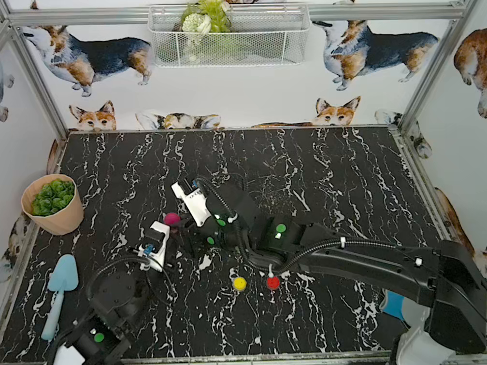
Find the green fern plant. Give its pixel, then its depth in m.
(209, 13), 0.840 m
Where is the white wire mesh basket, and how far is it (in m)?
(277, 33), 0.863 m
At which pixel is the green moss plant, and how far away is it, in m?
(54, 195), 0.927 m
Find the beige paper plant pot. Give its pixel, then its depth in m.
(60, 222), 0.905 m
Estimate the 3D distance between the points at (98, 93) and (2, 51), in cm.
30.8
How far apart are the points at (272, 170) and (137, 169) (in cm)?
42.5
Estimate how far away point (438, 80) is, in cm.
110.2
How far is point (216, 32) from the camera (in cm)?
85.7
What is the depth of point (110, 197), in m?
1.070
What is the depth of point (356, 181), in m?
1.102
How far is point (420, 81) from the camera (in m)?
1.143
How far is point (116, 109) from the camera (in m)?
1.240
